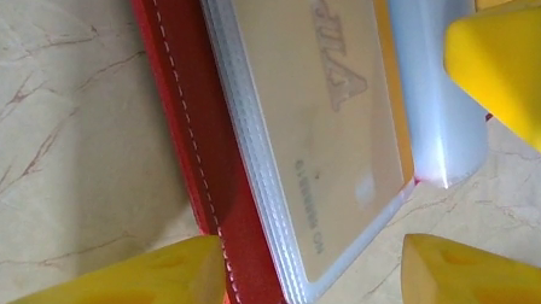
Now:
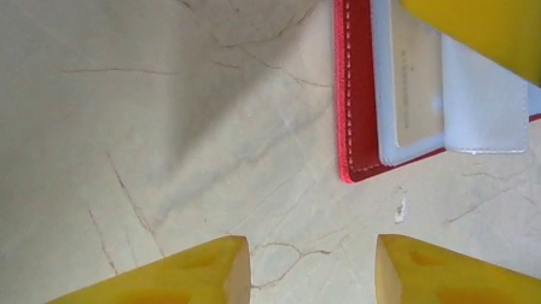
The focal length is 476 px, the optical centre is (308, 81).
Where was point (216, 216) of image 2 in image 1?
out of view
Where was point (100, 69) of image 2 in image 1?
out of view
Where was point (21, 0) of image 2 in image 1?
out of view
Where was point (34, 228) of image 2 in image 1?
out of view
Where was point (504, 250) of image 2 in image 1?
hidden
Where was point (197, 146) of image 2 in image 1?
out of view
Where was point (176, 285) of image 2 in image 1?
on the gripper
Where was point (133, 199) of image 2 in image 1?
out of view
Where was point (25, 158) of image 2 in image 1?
out of view
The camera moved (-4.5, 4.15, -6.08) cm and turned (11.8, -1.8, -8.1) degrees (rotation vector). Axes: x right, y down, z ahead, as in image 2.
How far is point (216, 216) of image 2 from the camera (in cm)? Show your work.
Match in image 1: out of view, so can't triangulate
Estimated depth ~ 11.8 cm
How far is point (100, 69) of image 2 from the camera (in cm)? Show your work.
Match in image 1: out of view, so can't triangulate
Estimated depth ~ 9.8 cm
